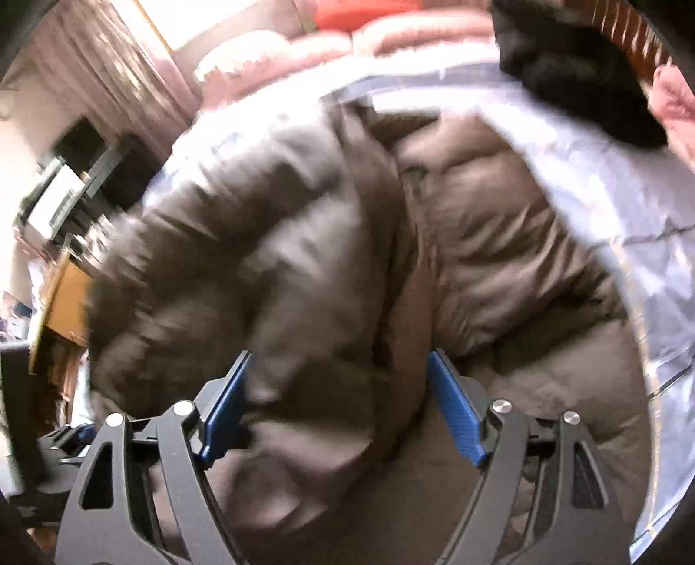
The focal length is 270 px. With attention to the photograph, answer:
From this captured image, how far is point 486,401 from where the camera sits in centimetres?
7.4

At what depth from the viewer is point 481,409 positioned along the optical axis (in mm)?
71

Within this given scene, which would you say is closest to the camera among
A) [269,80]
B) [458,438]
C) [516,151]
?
[458,438]

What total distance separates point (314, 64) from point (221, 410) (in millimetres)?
1187

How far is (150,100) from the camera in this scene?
38.59 inches

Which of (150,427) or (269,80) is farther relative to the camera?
(269,80)

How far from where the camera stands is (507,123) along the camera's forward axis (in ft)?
1.068

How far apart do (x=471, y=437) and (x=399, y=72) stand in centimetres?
76.5

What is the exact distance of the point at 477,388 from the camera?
0.267ft

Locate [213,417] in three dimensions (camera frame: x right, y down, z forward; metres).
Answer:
(-0.042, 0.043, 0.071)

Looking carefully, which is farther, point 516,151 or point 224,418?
point 516,151

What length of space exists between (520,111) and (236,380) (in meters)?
0.560

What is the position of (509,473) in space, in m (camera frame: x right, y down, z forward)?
(0.039, 0.045, 0.041)

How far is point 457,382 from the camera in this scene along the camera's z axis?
0.087 metres

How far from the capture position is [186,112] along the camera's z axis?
46.18 inches

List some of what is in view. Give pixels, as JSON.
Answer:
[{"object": "jacket", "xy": [282, 243]}, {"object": "black garment", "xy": [573, 73]}]

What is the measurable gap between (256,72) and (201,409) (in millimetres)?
1234

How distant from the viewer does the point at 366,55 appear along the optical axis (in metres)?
0.714
